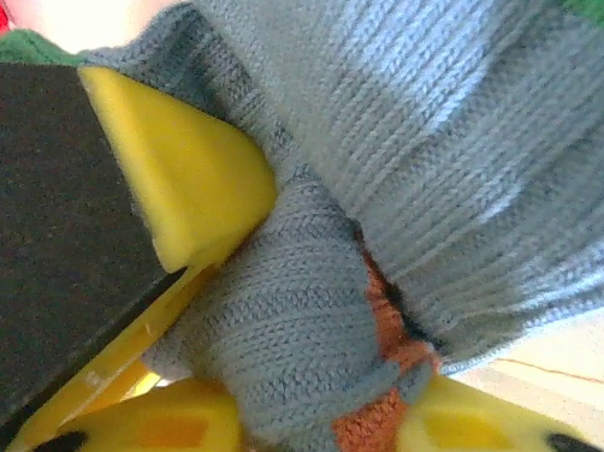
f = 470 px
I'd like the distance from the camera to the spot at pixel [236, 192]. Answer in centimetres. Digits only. 8.0
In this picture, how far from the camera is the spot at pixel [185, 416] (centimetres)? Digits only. 7.3
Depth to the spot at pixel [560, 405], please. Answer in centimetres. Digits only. 7.9
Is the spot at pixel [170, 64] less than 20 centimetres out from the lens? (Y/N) Y
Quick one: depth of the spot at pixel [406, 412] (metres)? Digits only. 0.069
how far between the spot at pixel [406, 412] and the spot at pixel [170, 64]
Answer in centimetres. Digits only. 7.1
